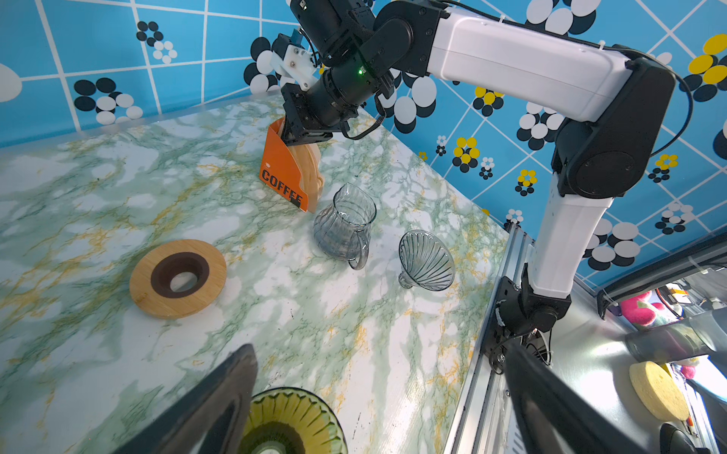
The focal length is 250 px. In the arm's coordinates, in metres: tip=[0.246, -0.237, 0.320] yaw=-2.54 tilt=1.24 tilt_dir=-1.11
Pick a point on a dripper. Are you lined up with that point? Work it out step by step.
Dripper: at (290, 425)
Spot straight below the gripper: (297, 416)
Offset right in the picture ≈ -0.003 m
Offset up in the picture ≈ -0.005 m
Picture right, in the arm's axes = (cos(yaw), sin(yaw)) = (cos(-2.54), sin(-2.54)) = (-0.824, -0.566)
Picture up, in the arm's axes = (-sin(yaw), cos(yaw)) = (0.566, -0.824)
Move = offset right * picture right + offset up * picture up = -0.003 * (-0.824, -0.566) + (-0.005) * (0.566, -0.824) = (0.000, 0.006) m
Goal = tip + move = (0.246, -0.237) + (0.000, 0.006) = (0.246, -0.231) m
Distance to move = sqrt(0.000^2 + 0.006^2) = 0.006 m
Lined up (within 0.02 m)? 0.006 < 0.02, so yes
